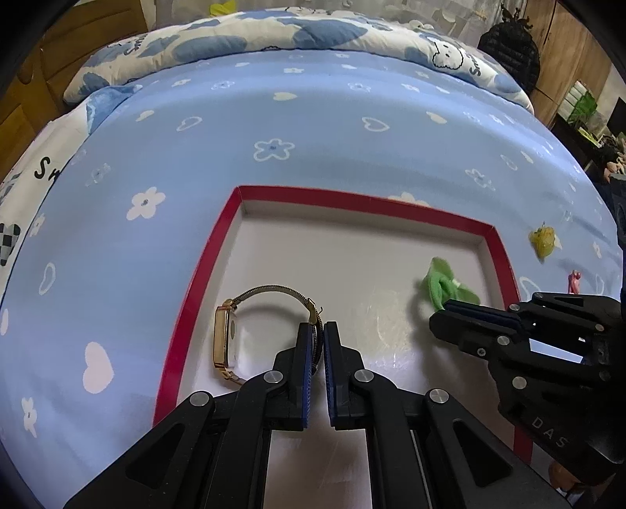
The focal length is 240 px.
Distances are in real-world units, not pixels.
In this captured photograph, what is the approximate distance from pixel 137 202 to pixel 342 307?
0.684 feet

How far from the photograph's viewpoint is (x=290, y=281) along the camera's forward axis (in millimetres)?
152

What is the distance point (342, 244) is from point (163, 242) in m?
0.136

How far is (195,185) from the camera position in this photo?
19.0 centimetres

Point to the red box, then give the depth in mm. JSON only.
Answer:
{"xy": [188, 309], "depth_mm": 114}

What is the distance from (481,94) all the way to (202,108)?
2.789 ft

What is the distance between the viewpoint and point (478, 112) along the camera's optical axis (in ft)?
1.222

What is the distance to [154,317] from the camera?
0.130 metres

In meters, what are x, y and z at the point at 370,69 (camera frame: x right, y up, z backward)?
(0.125, 0.456, -0.406)

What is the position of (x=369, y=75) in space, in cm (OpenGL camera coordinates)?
(11.2, 40.1, -37.6)

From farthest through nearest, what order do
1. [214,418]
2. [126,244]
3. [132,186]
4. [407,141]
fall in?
1. [407,141]
2. [132,186]
3. [126,244]
4. [214,418]

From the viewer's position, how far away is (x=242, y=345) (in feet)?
0.421

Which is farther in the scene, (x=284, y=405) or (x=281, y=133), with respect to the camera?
(x=281, y=133)

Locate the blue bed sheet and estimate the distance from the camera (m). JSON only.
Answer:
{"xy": [274, 118], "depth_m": 0.250}

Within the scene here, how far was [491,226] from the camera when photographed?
0.158m

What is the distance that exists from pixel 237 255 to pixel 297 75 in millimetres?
389

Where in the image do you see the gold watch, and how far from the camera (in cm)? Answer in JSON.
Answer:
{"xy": [227, 341], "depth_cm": 11.3}

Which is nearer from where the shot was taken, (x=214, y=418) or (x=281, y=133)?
(x=214, y=418)

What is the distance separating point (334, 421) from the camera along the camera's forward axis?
64mm

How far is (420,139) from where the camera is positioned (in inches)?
9.98
